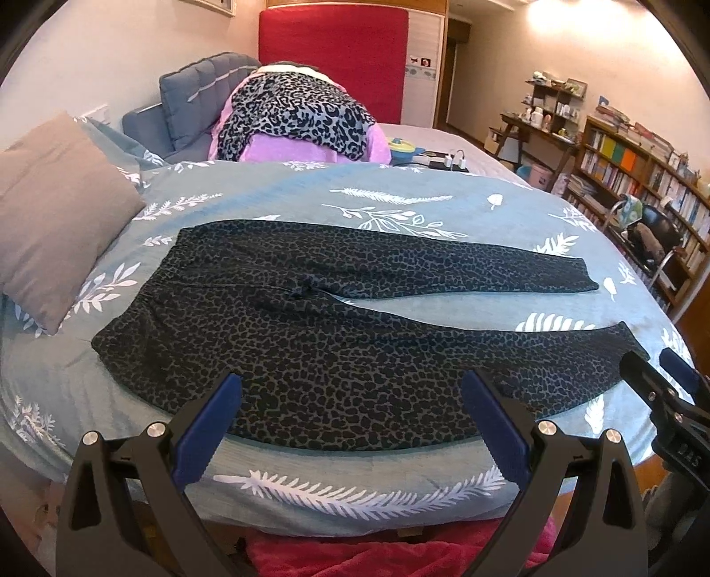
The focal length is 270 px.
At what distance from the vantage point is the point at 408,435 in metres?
0.236

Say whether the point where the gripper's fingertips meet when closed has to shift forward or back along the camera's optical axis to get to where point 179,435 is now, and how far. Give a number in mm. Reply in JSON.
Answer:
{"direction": "back", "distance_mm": 68}

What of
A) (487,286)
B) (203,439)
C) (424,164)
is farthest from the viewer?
(424,164)

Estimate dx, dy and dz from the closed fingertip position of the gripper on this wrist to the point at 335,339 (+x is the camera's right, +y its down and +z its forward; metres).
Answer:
(-0.018, 0.021, 0.196)

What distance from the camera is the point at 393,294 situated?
39.5 cm

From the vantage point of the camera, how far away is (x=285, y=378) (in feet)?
0.897

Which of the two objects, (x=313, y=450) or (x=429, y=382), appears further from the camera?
(x=429, y=382)

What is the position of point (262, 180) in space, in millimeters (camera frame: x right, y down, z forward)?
(-221, -282, 620)

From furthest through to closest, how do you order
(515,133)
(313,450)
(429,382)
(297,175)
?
(515,133) → (297,175) → (429,382) → (313,450)

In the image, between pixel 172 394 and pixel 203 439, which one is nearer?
pixel 203 439

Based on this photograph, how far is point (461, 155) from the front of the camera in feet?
4.206

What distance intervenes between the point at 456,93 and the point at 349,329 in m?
5.910

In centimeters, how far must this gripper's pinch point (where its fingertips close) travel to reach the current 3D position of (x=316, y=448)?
14.3

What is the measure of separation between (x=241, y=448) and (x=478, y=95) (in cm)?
521.3

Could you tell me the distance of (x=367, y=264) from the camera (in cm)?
40.8

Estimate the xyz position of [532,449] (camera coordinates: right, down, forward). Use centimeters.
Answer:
(5.4, 4.6, 5.7)

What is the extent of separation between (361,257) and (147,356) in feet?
1.155

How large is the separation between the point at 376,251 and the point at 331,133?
738 millimetres

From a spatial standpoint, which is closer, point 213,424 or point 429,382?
point 213,424

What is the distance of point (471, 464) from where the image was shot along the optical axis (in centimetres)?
21.2

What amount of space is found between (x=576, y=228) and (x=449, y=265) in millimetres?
576

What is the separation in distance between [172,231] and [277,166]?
0.354m

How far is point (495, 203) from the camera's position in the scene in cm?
64.8

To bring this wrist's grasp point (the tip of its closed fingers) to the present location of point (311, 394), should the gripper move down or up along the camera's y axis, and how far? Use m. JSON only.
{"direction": "down", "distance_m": 0.069}

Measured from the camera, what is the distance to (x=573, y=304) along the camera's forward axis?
0.404 meters

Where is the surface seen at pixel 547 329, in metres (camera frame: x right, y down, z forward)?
(0.322, 0.060, 0.361)

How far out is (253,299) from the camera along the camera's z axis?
1.140 ft
